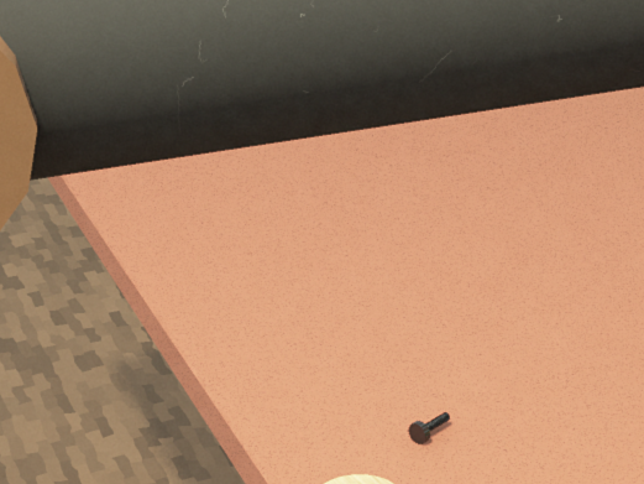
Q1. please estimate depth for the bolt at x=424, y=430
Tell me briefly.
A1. Somewhere near 0.99 m.

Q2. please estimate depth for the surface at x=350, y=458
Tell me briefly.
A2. Somewhere near 0.98 m.

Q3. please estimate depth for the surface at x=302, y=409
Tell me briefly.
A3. Somewhere near 1.04 m.

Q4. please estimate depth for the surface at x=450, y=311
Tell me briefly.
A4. Somewhere near 1.17 m.

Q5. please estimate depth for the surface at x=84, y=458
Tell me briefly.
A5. Somewhere near 2.40 m.

